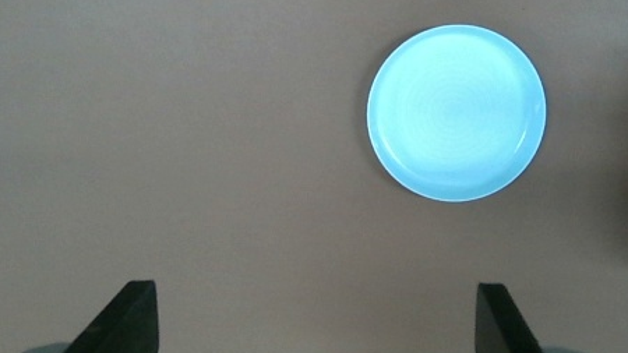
Operator: fingers to the blue plate located at (x=455, y=102) how far
In cm, please.
Robot: 43.1
